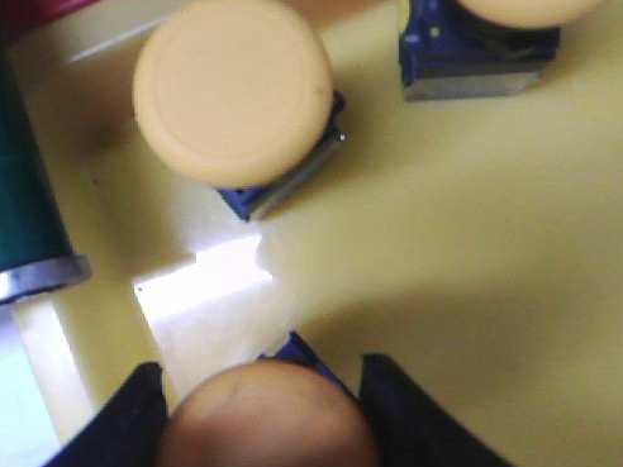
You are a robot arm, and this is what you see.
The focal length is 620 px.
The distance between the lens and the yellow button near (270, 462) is 9 centimetres.
